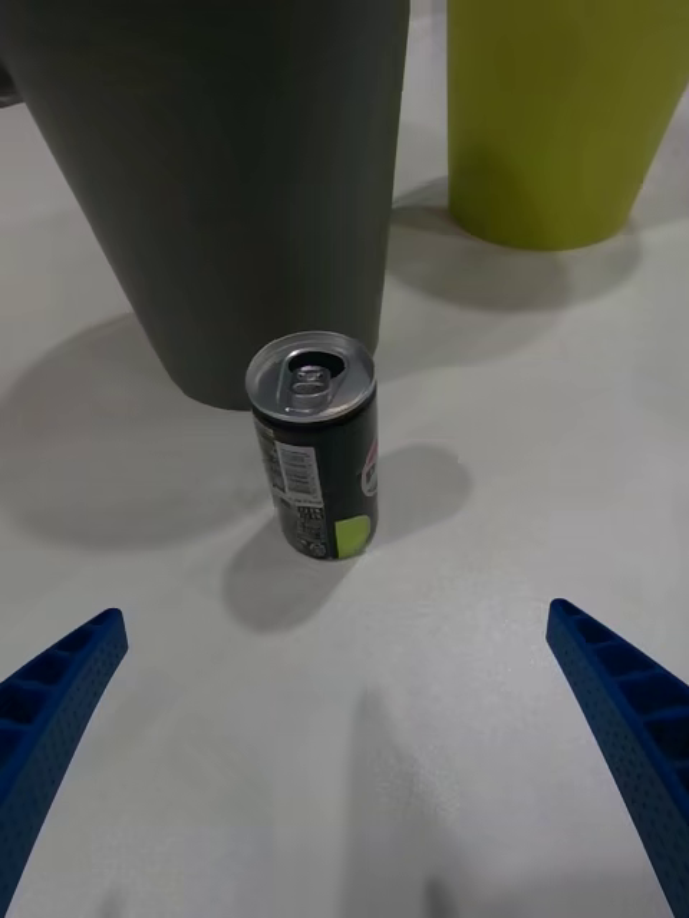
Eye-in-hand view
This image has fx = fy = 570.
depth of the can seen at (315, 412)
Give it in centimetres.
21.2
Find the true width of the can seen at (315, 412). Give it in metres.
0.048
